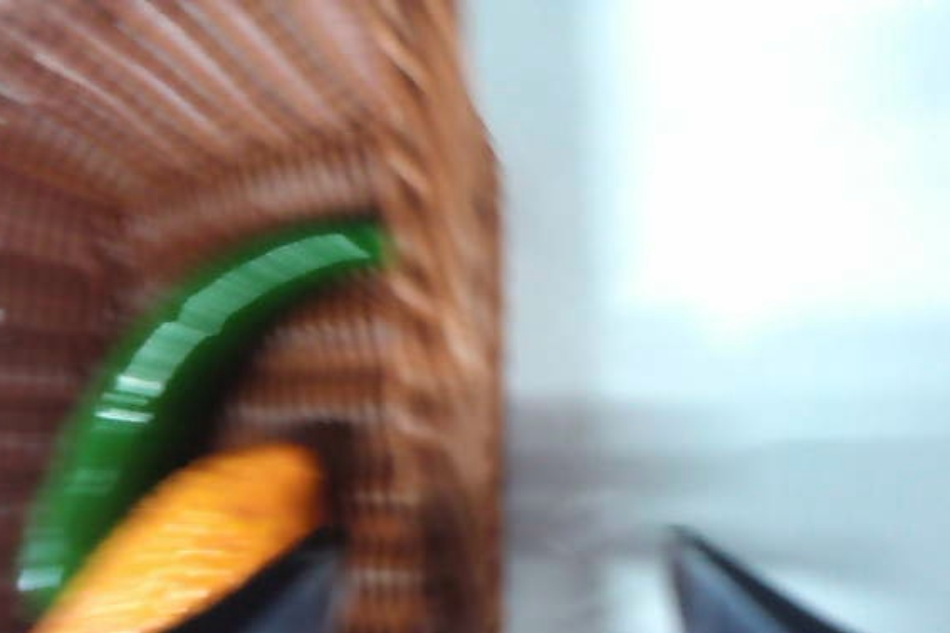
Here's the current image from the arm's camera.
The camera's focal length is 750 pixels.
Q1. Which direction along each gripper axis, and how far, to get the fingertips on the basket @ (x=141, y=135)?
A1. left 0.108 meters / up 0.064 meters / forward 0.123 meters

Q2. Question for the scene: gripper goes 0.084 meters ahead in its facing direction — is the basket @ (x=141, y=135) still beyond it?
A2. yes

